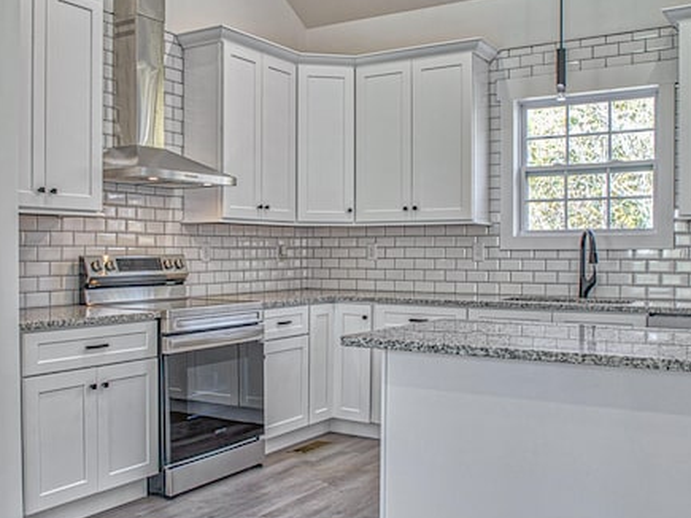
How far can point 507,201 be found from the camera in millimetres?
5227

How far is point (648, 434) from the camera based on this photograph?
238cm

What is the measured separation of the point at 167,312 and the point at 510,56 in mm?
3026

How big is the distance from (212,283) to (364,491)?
182cm

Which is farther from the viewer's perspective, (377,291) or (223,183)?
(377,291)

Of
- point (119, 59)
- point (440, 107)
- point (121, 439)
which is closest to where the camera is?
point (121, 439)

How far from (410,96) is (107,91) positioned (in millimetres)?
2045

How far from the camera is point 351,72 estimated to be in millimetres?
5326

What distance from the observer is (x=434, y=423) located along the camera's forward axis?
2712 millimetres

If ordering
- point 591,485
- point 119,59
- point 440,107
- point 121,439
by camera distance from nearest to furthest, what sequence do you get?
point 591,485 → point 121,439 → point 119,59 → point 440,107

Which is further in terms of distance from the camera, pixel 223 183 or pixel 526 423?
pixel 223 183

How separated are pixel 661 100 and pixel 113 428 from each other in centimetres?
376

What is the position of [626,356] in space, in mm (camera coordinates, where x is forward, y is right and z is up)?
(2321, 839, -293)

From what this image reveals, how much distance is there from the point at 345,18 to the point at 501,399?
4.00 meters

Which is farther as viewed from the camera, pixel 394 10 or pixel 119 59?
pixel 394 10

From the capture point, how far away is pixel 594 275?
494 cm

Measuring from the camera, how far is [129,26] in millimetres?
4086

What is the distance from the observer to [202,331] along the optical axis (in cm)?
383

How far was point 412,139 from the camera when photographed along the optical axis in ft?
16.9

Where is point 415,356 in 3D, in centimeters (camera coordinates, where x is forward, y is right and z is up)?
(275, 25, -35)

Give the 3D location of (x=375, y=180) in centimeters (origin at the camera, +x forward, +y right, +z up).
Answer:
(527, 21, 54)

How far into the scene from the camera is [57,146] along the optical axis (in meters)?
3.49

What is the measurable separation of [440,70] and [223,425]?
2720mm
